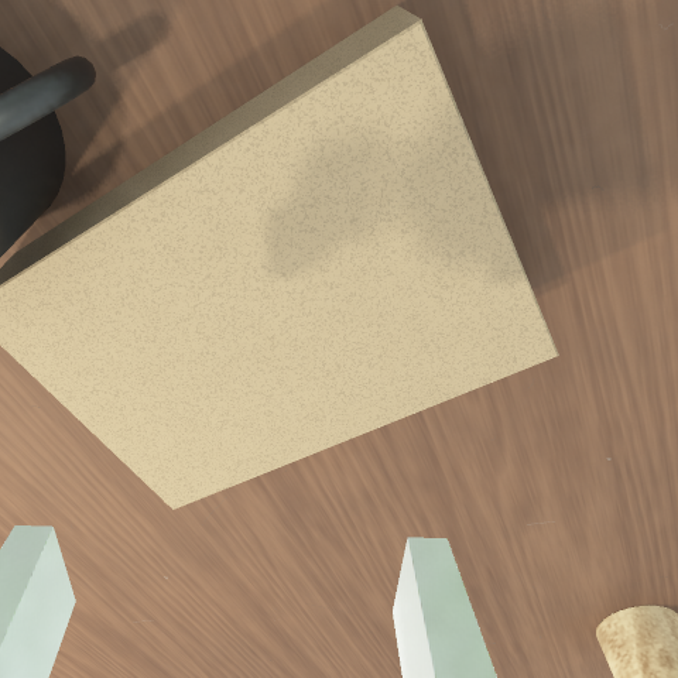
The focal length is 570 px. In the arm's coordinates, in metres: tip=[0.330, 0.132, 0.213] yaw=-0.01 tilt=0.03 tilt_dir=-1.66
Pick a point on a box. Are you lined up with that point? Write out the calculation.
Box: pixel (278, 277)
Spot straight below the gripper: (262, 286)
Offset right in the picture ≈ 0.006 m
Offset up in the picture ≈ 0.004 m
Picture right, in the arm's axes = (cos(yaw), sin(yaw)) = (cos(-0.01), sin(-0.01)) = (1.000, -0.010)
Picture up, in the arm's axes = (-sin(yaw), cos(yaw)) = (0.010, 1.000)
Move = offset right * picture right + offset up * picture up = 0.006 * (1.000, -0.010) + 0.004 * (0.010, 1.000) = (0.006, 0.004) m
New position = tip + move = (0.330, 0.132) + (0.006, 0.004) = (0.336, 0.136) m
Distance to move = sqrt(0.006^2 + 0.004^2) = 0.007 m
Lined up (within 0.02 m)? 0.007 < 0.02, so yes
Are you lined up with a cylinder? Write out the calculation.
Cylinder: pixel (650, 644)
Spot straight below the gripper: (262, 286)
Offset right in the picture ≈ 0.253 m
Offset up in the picture ≈ -0.272 m
Picture right, in the arm's axes = (cos(yaw), sin(yaw)) = (cos(-0.01), sin(-0.01)) = (1.000, -0.010)
Picture up, in the arm's axes = (-sin(yaw), cos(yaw)) = (0.010, 1.000)
Move = offset right * picture right + offset up * picture up = 0.253 * (1.000, -0.010) + (-0.272) * (0.010, 1.000) = (0.250, -0.275) m
New position = tip + move = (0.330, 0.132) + (0.250, -0.275) = (0.580, -0.143) m
Distance to move = sqrt(0.250^2 + (-0.275)^2) = 0.372 m
Lined up (within 0.02 m)? 0.372 >= 0.02, so no
